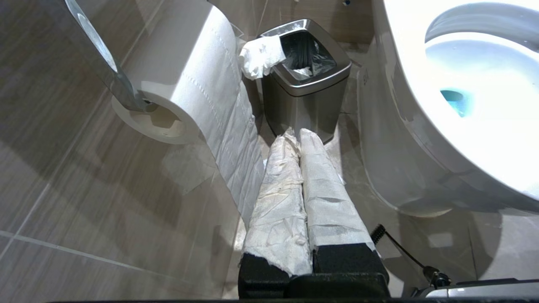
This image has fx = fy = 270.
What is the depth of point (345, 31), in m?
1.081
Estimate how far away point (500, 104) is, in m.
0.580
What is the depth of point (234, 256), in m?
0.739
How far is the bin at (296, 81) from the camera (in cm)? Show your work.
Actual size: about 21.6 cm
Edges: (262, 83), (346, 79)
Size in pixels = sqrt((346 - 262)^2 + (83 - 79)^2) = 84 px
Distance from the camera = focal length * actual size / size in pixels = 270 * 21.6 / 84 = 69.4 cm
